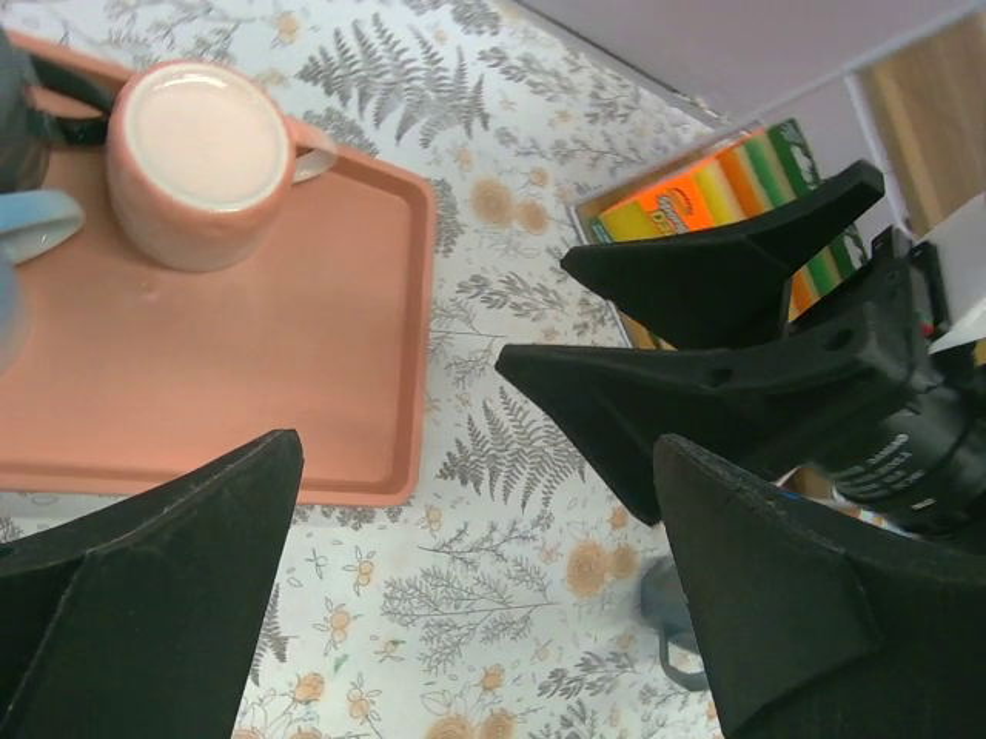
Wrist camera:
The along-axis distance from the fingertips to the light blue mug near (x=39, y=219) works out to 0.14 m.
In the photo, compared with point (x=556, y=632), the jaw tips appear higher.
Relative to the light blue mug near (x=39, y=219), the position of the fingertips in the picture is lower.
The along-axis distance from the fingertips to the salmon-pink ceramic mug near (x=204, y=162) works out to 0.17 m.
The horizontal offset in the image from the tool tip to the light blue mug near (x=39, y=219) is 0.20 m to the left.
